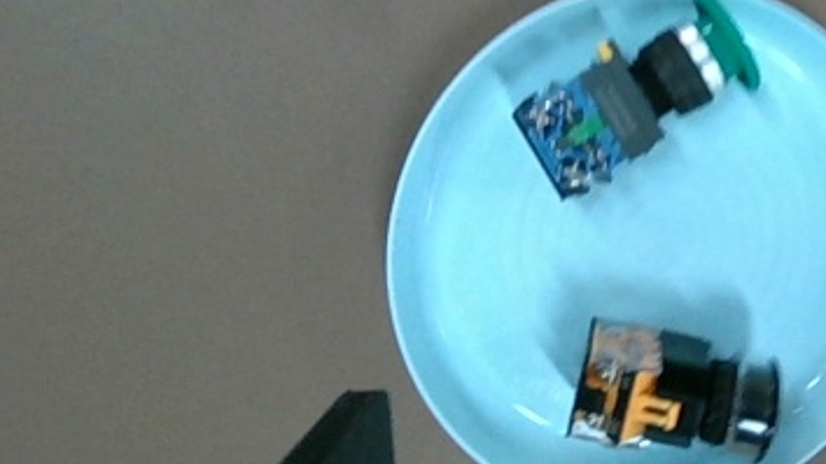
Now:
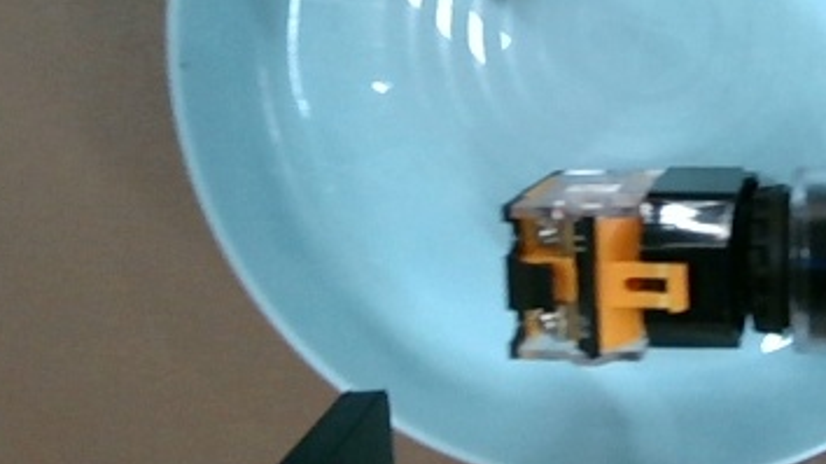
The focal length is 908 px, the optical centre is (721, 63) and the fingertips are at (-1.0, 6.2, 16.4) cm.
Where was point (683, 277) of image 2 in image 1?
[677, 410]
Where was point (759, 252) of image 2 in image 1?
[717, 402]
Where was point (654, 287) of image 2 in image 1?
[659, 413]
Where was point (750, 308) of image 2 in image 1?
[703, 430]
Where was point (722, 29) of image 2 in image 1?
[707, 250]
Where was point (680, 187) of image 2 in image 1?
[678, 357]
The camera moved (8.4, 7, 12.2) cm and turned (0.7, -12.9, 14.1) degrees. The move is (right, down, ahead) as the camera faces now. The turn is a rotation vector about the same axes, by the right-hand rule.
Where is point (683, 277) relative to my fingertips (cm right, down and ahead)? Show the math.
Match in image 1: (677, 410)
Lens distortion: small
Without the rotation = (677, 410) rotated by (-0.7, 12.9, -14.1) degrees = (972, 406)
Disparity in x = 972 - 683 = 289 px
Pixels from centre = 972 - 721 = 251 px
Depth = (focal length × move right - pixels from centre × move ahead) / disparity = (908 × 8.4 - 251 × 12.2) / 289 = (7627.2 - 3062.2) / 289 = 4565 / 289 = 15.8 cm
Right of the camera = (x - centre x) × depth / focal length = (683 - 721) × 15.8 / 908 = -0.7 cm
Down from the camera = (y - centre y) × depth / focal length = (277 - 63) × 15.8 / 908 = 3.7 cm
Offset = (right, down, depth) - fingertips = (-0.7, 3.7, 15.8) - (-1.0, 6.2, 16.4) = (0.3, -2.5, -0.6) cm
Would the fingertips close on that exact spot? no
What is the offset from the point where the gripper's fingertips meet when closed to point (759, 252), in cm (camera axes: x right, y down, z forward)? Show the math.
Match in image 1: (717, 402)
Lens distortion: small
Without the rotation = (717, 402) rotated by (-0.7, 12.9, -14.1) degrees = (1012, 392)
Disparity in x = 1012 - 759 = 253 px
Pixels from centre = 1012 - 721 = 291 px
Depth = (focal length × move right - pixels from centre × move ahead) / disparity = (908 × 8.4 - 291 × 12.2) / 253 = (7627.2 - 3550.2) / 253 = 4077 / 253 = 16.1 cm
Right of the camera = (x - centre x) × depth / focal length = (759 - 721) × 16.1 / 908 = 0.7 cm
Down from the camera = (y - centre y) × depth / focal length = (252 - 63) × 16.1 / 908 = 3.4 cm
Offset = (right, down, depth) - fingertips = (0.7, 3.4, 16.1) - (-1.0, 6.2, 16.4) = (1.7, -2.8, -0.3) cm
Would the fingertips close on that exact spot? no
